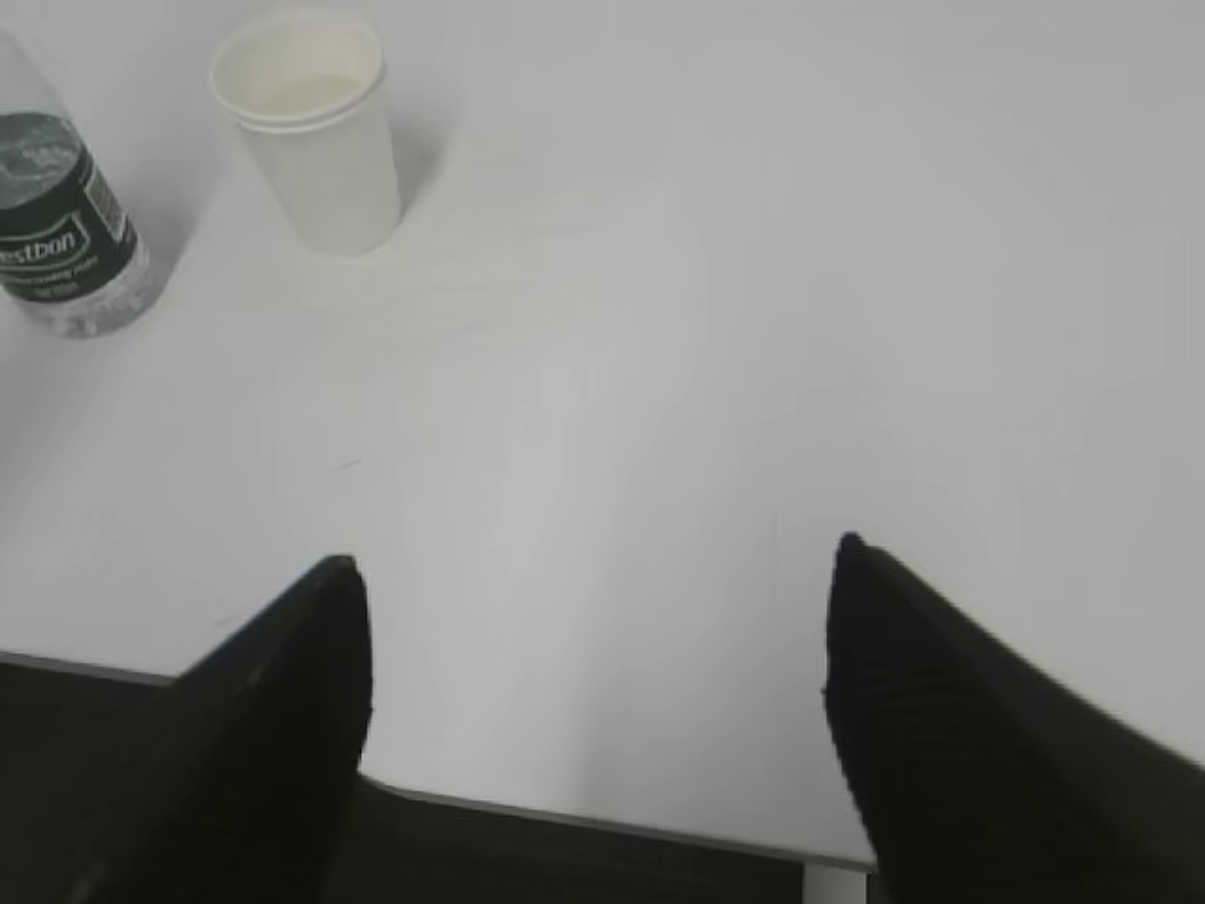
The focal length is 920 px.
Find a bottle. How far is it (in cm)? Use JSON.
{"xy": [61, 226], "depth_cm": 38.2}
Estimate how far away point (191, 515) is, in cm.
38.1
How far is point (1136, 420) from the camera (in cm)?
40.4
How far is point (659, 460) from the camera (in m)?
0.395
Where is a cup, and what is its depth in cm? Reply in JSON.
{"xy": [317, 129], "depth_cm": 39.7}
